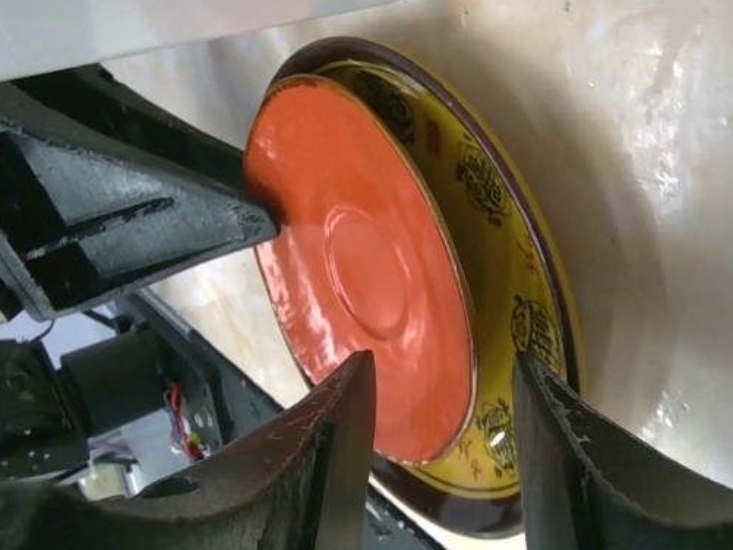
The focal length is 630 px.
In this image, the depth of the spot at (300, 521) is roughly 7.1 cm.
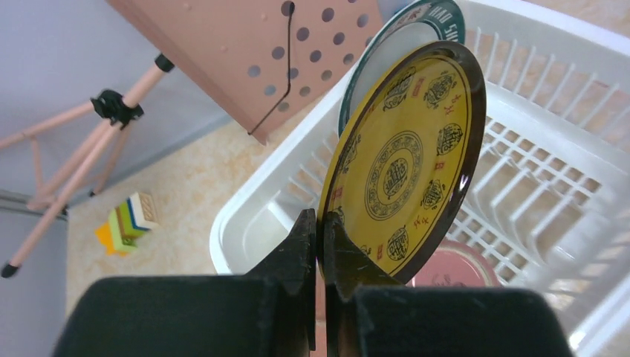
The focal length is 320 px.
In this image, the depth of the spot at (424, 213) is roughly 20.7 cm.
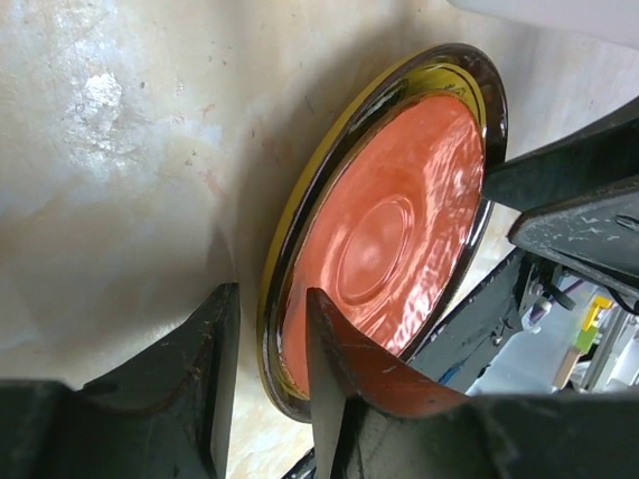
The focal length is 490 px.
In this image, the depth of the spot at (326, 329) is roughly 10.7 cm.
